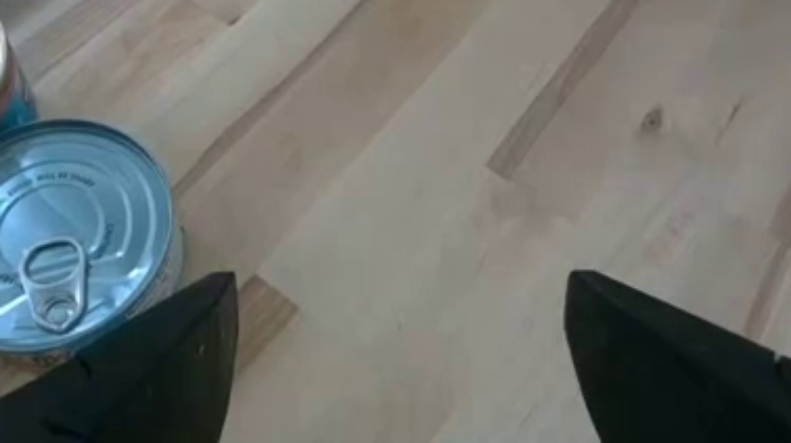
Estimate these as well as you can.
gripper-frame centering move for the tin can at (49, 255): left 4.3 inches; down 1.8 inches
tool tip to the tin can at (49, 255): 6.2 inches
